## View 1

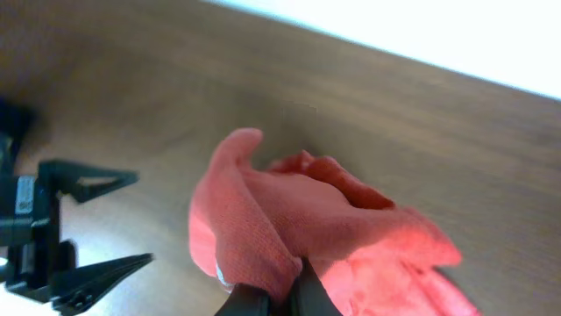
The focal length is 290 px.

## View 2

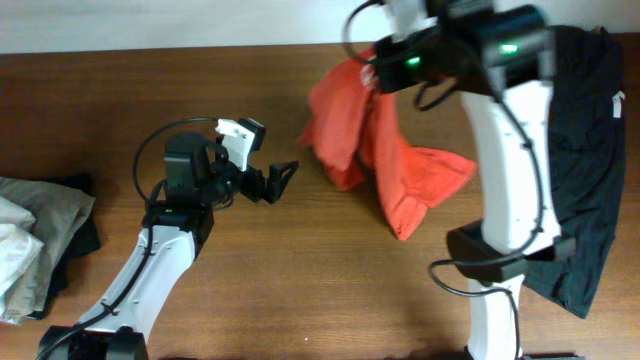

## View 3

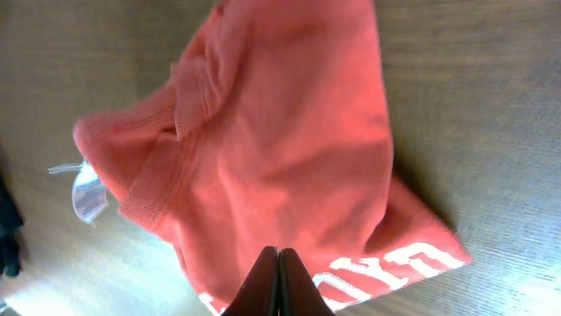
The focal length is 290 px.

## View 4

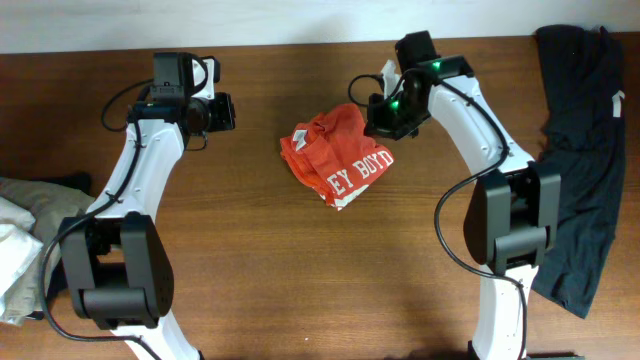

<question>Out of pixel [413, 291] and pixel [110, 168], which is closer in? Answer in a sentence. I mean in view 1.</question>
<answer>Pixel [413, 291] is closest.</answer>
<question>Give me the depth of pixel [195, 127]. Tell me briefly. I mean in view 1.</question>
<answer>50.8 cm, roughly.</answer>
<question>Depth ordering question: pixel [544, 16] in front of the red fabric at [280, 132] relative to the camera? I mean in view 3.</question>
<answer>yes</answer>
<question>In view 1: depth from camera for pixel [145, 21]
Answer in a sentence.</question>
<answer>That's 57.9 cm.</answer>
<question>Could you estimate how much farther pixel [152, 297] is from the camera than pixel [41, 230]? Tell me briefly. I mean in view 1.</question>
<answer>Something like 20.2 cm.</answer>
